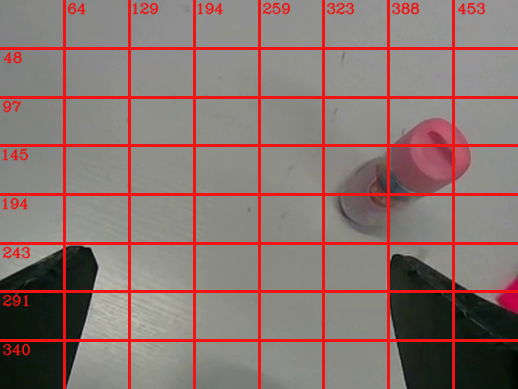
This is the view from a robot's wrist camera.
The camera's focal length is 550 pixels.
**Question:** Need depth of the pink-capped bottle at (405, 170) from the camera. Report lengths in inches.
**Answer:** It's roughly 13.1 inches from the lens.

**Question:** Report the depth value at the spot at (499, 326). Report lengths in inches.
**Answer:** Its depth is about 3.6 inches.

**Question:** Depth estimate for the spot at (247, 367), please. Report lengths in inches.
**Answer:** About 15.2 inches.

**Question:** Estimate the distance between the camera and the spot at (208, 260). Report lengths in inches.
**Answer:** 15.8 inches.

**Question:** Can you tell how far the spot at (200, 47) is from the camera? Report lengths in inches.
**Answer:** 17.8 inches, roughly.

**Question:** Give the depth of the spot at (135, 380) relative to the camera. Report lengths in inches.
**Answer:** Looks like 14.4 inches.

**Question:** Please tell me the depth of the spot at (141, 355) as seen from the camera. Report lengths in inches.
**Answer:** 14.6 inches, roughly.

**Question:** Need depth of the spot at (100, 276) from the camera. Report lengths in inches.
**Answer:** Close to 15.0 inches.

